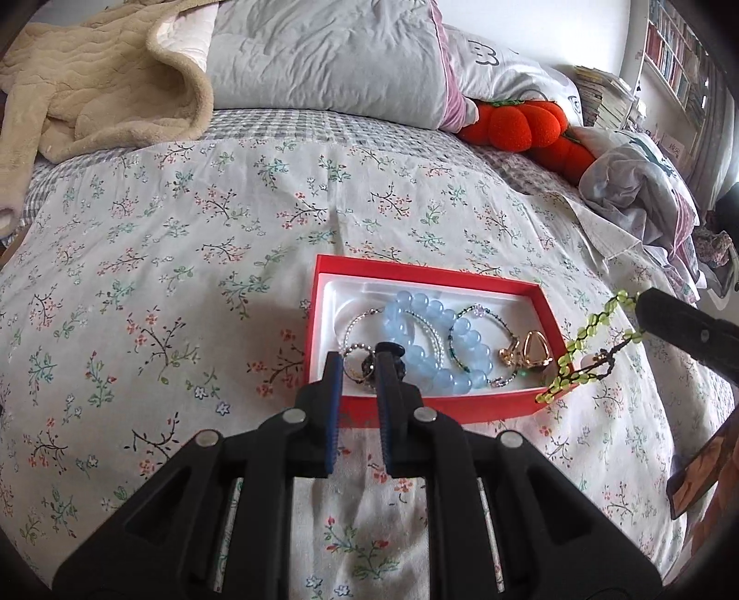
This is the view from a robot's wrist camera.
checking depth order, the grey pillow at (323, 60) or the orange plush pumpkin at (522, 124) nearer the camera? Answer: That's the grey pillow.
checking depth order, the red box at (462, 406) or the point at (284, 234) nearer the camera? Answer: That's the red box at (462, 406).
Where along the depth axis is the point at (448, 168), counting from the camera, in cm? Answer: Depth: 39.0 cm.
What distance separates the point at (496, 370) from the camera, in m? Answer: The camera is 0.165 m from the point at (496, 370).
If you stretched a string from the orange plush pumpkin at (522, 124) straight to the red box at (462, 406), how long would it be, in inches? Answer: Around 28.8 in.
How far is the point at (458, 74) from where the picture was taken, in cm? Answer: Somewhere near 55.9 cm.
